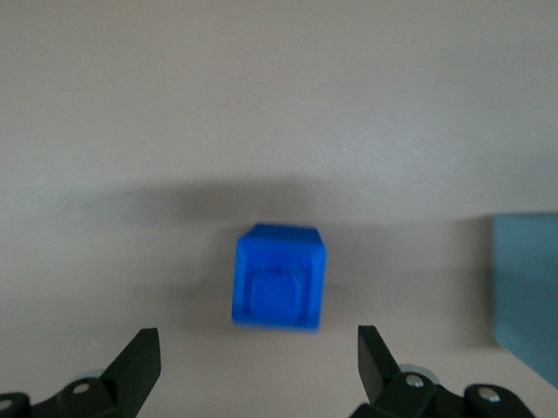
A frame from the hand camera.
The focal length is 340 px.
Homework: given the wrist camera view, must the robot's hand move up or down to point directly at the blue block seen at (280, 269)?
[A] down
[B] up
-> B
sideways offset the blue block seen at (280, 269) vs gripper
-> 0.3 inches right.
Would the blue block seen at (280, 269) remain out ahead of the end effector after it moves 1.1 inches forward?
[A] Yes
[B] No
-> B
